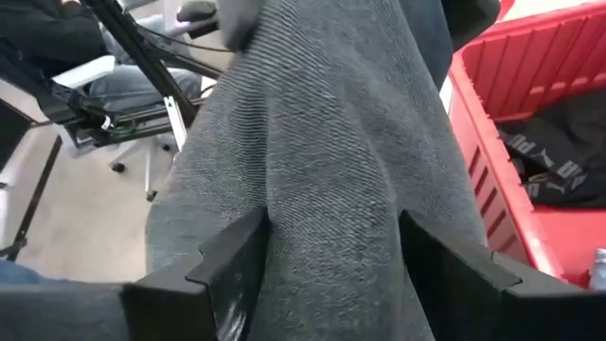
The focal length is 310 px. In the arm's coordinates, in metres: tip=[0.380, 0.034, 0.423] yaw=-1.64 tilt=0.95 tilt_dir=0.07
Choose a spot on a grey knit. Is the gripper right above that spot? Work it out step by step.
Grey knit: pixel (330, 180)
Spot straight below the gripper: (334, 223)
Error right in the image ≈ 0.002 m
Error up in the image ≈ 0.007 m
Image right, in the arm's axes = (cos(yaw), sin(yaw)) = (cos(-1.64), sin(-1.64)) = (-0.069, -0.998)
Image up, in the arm's axes = (-sin(yaw), cos(yaw)) = (0.998, -0.069)
Move = error right × image right + error up × image up = 0.002 × (-0.069, -0.998) + 0.007 × (0.998, -0.069) = (0.007, -0.002) m
Target = tip + move = (0.380, 0.034) + (0.007, -0.002) = (0.387, 0.032) m
Length of the move = √(0.007² + (-0.002)²) = 0.007 m
Lined up (within 0.02 m)? 0.007 < 0.02, so yes
